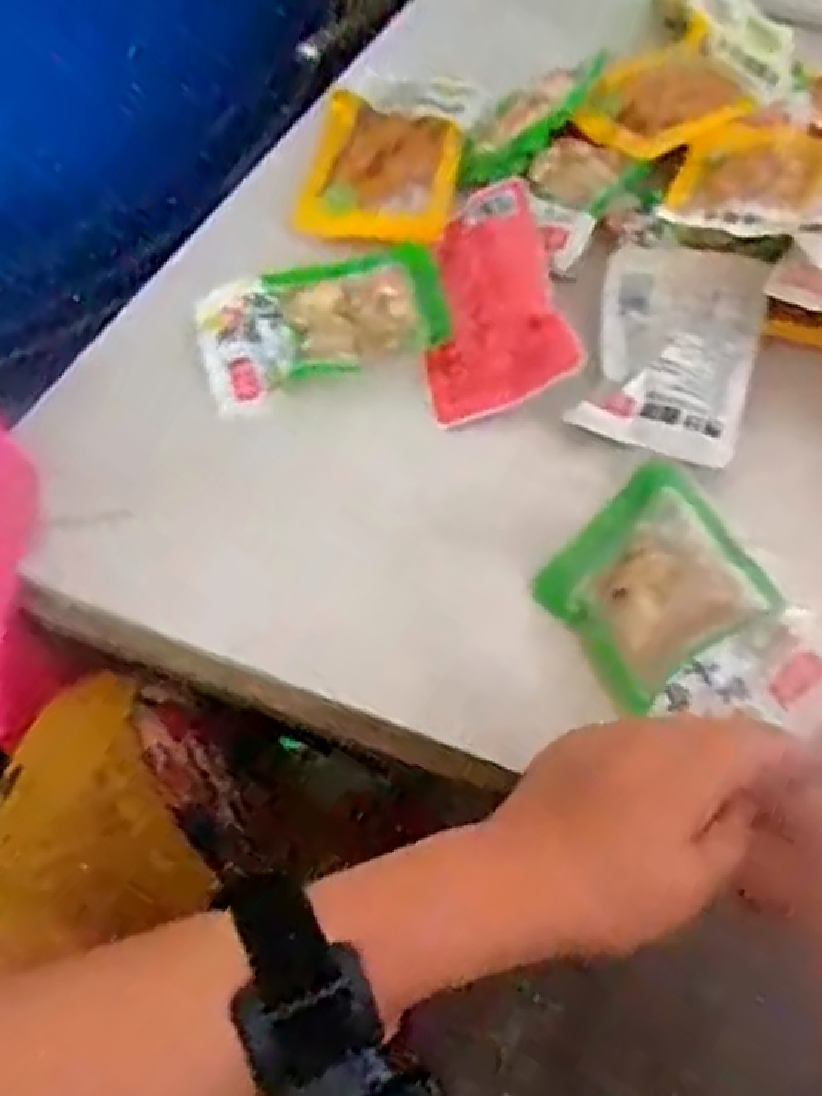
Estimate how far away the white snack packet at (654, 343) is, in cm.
53.5
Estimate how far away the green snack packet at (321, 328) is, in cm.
55.3
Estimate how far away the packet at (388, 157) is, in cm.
62.5
